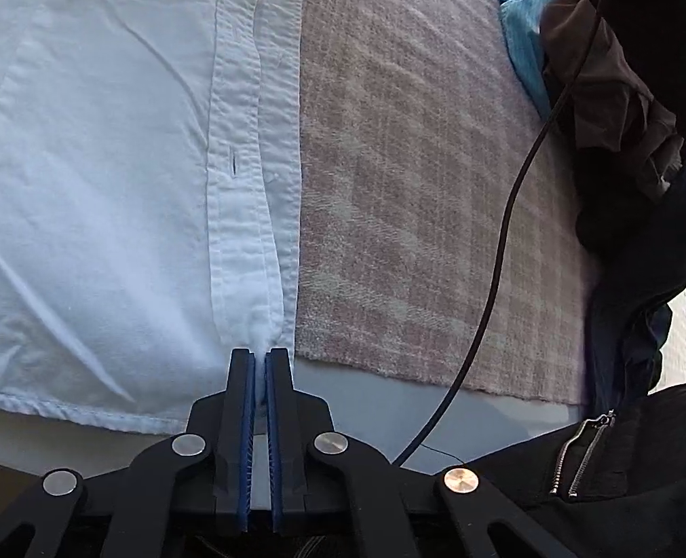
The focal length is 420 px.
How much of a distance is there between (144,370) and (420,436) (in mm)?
136

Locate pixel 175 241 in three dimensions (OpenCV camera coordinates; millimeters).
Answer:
(-55, -12, 129)

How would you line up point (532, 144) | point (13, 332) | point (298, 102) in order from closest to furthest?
point (13, 332)
point (298, 102)
point (532, 144)

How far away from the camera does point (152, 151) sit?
130 millimetres

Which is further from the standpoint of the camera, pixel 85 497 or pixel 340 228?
pixel 340 228

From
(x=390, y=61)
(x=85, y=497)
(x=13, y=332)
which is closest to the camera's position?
(x=85, y=497)

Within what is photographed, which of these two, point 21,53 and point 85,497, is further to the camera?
point 21,53

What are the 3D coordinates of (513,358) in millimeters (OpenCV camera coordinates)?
(111, 51, 251)

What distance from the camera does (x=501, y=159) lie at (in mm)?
274

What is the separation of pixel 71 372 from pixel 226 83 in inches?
4.79

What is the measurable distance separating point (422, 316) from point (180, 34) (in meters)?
0.171

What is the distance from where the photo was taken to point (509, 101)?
0.993 ft

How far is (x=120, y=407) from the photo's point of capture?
4.40 inches

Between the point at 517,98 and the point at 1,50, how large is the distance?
1.179 feet

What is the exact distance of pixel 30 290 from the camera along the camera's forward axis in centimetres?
9.7

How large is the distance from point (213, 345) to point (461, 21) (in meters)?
0.318

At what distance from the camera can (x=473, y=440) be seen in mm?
222

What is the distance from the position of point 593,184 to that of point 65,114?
422mm

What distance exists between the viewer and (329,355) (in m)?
0.172

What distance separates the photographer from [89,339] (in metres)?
0.105

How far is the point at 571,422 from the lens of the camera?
300 millimetres

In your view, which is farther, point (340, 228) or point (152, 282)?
point (340, 228)

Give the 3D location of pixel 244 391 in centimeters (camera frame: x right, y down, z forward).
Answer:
(-2.3, 2.7, 9.6)
